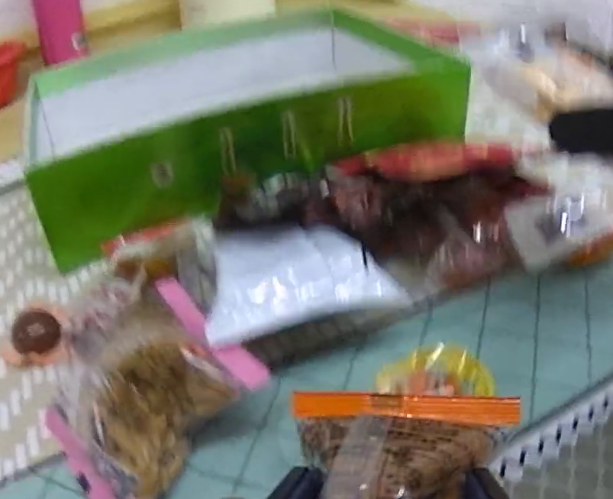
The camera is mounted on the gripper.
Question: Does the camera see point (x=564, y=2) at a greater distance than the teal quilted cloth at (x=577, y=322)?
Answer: yep

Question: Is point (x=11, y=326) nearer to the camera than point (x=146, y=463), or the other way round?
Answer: point (x=146, y=463)

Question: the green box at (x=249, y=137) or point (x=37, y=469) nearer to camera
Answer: point (x=37, y=469)

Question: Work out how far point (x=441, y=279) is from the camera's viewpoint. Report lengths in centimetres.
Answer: 26.1 centimetres

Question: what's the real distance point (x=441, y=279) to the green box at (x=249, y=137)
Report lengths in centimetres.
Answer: 13.1 centimetres

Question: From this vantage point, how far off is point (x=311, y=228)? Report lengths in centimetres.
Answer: 25.9 centimetres

